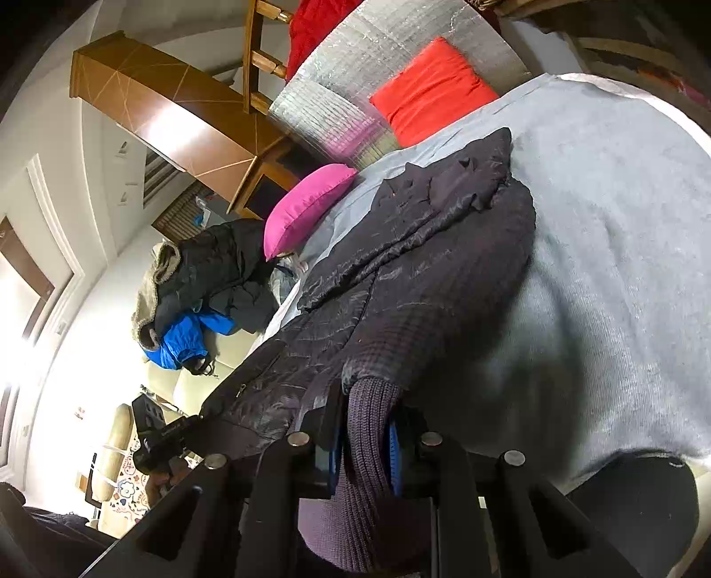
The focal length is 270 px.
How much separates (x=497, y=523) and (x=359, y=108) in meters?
1.194

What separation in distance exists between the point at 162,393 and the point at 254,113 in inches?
52.29

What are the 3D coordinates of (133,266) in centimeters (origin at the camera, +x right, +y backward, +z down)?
(-351.7, -311.8, -71.5)

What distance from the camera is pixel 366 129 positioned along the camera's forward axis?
94.9 centimetres

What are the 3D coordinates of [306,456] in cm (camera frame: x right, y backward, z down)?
(-1.7, -7.6, 4.5)

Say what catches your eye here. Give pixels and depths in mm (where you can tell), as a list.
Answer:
- jacket (400, 267)
- ribbed hem (369, 427): 91 mm
- blanket (613, 267)

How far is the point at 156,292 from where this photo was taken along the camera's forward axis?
772 mm

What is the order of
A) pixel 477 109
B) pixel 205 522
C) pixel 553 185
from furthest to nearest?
pixel 477 109, pixel 553 185, pixel 205 522

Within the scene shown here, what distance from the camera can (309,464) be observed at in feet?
0.245

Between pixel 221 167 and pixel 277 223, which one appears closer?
pixel 277 223

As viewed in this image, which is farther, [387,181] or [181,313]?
[181,313]

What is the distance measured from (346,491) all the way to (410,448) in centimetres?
2.9

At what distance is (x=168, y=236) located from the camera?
3.516 meters

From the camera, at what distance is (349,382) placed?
0.108 metres

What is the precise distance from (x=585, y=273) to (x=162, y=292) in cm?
106.6

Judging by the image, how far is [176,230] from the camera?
141.62 inches

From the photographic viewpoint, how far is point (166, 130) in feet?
2.795

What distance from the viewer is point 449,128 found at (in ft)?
1.900
